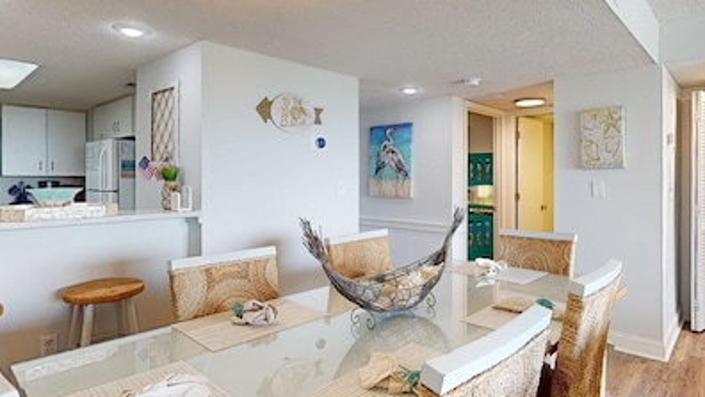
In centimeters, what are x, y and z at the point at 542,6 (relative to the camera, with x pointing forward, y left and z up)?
(188, -90, 91)

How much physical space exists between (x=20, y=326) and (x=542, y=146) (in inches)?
209

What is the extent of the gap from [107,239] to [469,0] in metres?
2.27

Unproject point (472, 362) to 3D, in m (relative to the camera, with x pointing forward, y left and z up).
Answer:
(0.74, -0.21, -0.28)

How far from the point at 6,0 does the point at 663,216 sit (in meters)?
4.01

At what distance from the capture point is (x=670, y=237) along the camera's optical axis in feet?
9.86

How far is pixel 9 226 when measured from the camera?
208 centimetres

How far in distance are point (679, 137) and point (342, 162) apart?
294 centimetres

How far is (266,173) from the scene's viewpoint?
2.94m

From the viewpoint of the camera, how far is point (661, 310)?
112 inches

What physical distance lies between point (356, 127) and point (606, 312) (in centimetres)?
245

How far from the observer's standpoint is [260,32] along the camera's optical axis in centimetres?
240

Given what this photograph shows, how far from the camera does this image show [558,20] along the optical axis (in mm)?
2045

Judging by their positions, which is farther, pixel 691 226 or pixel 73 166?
pixel 73 166

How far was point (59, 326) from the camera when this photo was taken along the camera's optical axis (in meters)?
2.34

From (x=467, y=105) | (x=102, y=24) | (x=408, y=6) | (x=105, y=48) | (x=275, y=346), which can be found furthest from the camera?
(x=467, y=105)

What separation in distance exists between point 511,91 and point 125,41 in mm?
3139

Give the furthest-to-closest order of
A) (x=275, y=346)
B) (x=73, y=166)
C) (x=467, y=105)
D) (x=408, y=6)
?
(x=73, y=166)
(x=467, y=105)
(x=408, y=6)
(x=275, y=346)

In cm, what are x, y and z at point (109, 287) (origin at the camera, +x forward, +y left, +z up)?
(226, 120, -44)

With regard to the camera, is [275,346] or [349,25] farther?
[349,25]

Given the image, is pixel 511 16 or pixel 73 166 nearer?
pixel 511 16

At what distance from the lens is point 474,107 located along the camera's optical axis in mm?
4417

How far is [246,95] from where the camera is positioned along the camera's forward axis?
2.80 meters
